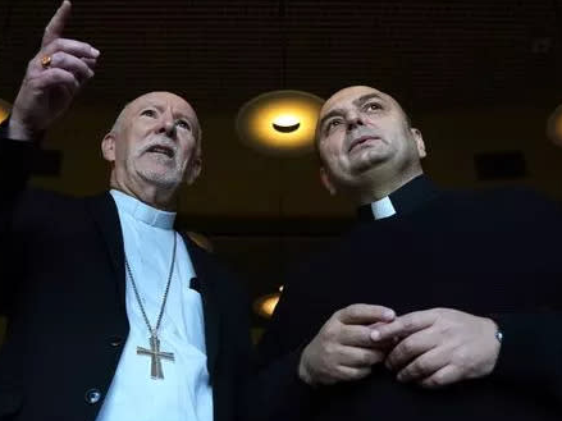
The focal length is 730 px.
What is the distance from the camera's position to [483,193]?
1501 mm

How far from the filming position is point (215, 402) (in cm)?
149

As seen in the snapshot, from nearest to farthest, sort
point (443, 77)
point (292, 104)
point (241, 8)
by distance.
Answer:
1. point (292, 104)
2. point (241, 8)
3. point (443, 77)

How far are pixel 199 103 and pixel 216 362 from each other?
18.5 feet

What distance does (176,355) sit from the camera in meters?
1.46

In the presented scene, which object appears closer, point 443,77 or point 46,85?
point 46,85

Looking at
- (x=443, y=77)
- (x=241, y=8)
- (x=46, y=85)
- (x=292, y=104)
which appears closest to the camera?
(x=46, y=85)

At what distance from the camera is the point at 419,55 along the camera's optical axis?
21.0 feet

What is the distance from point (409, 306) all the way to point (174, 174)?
0.75 meters

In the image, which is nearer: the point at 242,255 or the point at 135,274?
the point at 135,274

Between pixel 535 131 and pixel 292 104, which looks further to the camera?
pixel 535 131

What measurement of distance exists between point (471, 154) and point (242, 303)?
6079 millimetres

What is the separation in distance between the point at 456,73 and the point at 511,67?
486mm

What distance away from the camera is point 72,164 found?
7.24 metres

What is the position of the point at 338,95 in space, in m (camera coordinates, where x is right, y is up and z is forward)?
(0.14, 0.29, 1.85)

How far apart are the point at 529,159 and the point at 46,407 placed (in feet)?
22.7

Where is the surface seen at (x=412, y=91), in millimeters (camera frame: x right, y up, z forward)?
(1253, 1136, 7033)

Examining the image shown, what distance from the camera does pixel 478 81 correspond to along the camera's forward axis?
6.95 metres

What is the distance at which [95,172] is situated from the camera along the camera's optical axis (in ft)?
23.7

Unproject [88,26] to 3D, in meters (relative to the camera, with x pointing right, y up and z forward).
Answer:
(-1.56, 1.50, 5.81)

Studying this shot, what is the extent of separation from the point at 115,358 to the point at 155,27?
16.2ft

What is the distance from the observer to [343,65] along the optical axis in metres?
6.43

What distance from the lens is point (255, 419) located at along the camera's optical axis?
140 cm
